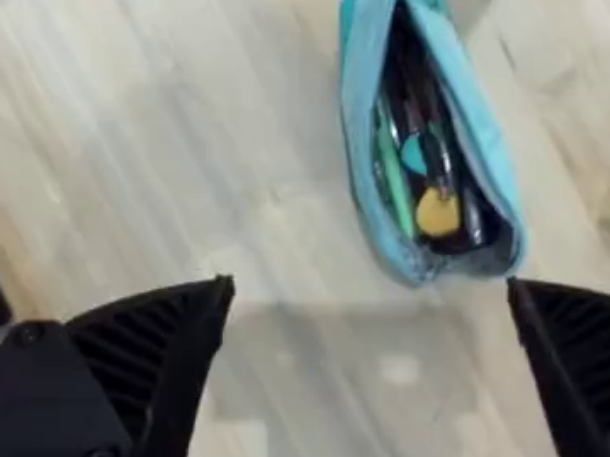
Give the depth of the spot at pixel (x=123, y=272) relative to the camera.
It's 45.5 centimetres away.

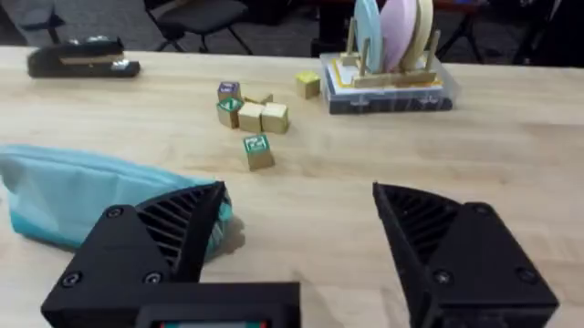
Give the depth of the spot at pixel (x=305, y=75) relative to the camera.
It's 52.7 centimetres away.

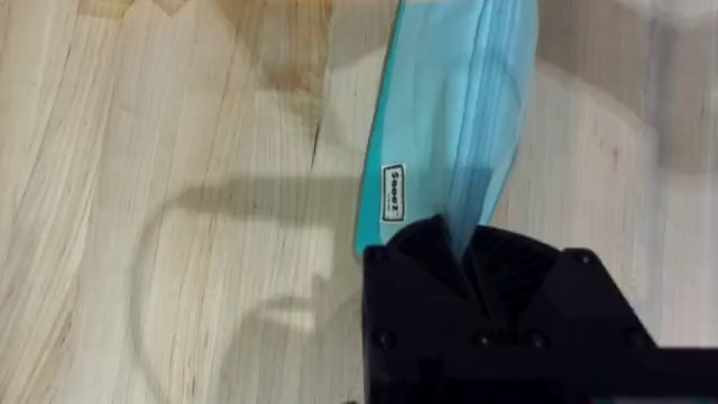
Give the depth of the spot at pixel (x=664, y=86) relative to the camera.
It's 29.6 centimetres away.

